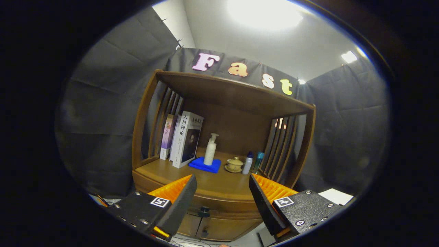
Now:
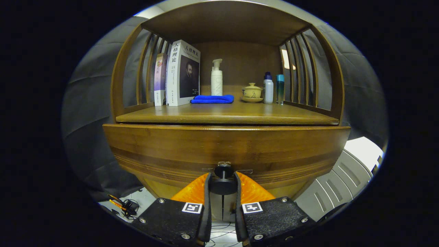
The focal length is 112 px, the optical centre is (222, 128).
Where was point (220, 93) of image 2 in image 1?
[210, 162]
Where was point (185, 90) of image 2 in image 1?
[185, 155]
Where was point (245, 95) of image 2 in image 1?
[228, 167]
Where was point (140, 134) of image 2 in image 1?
hidden
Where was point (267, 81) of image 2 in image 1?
[247, 159]
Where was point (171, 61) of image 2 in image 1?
[179, 133]
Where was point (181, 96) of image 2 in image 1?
[182, 161]
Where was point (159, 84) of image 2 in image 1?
[166, 143]
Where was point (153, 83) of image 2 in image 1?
[161, 140]
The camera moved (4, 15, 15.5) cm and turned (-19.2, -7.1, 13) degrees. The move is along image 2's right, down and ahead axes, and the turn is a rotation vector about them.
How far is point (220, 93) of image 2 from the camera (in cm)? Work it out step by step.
Same point in image 1: (210, 162)
Lens distortion: too large to triangulate
Depth ≈ 39.1 cm
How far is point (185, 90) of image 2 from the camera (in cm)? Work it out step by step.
Same point in image 1: (185, 155)
Lens distortion: too large to triangulate
Depth ≈ 33.3 cm
